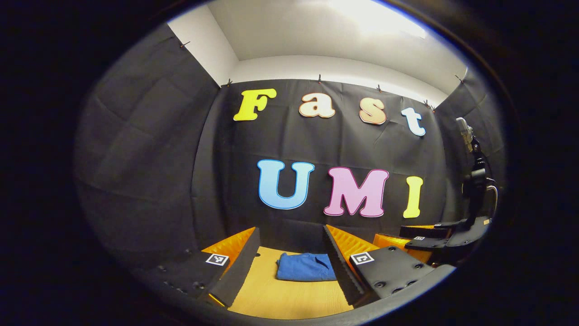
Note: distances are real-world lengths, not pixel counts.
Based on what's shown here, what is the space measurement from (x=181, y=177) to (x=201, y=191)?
18.2cm

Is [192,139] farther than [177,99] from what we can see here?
Yes

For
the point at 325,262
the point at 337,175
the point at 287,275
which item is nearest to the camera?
the point at 287,275

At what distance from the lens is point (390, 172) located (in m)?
0.72

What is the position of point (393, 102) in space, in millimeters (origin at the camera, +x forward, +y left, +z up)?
(771, -781, 540)

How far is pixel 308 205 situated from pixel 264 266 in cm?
44.2

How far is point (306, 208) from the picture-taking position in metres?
0.77

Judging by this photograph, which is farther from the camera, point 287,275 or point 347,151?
point 347,151

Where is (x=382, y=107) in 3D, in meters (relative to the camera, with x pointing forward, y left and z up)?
(0.796, -0.673, 0.473)

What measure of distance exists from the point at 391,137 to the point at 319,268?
0.95 metres

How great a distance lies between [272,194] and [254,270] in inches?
19.27

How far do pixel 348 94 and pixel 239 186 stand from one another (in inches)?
41.31

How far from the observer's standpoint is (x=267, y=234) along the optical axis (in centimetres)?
77.2

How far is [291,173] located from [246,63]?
1492 millimetres

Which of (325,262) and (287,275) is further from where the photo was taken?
(325,262)

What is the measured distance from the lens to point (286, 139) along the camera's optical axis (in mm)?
892

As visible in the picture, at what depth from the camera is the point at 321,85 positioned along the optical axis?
93.6cm

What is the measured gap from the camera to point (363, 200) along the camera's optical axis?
725 mm

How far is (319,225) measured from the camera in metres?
0.73

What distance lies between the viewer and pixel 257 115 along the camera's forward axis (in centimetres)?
97.7

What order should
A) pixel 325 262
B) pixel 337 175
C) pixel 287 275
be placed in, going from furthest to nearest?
pixel 337 175
pixel 325 262
pixel 287 275

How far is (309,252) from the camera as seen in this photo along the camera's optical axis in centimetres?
70.3

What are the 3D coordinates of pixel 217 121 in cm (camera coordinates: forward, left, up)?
(95.9, 54.4, 39.0)
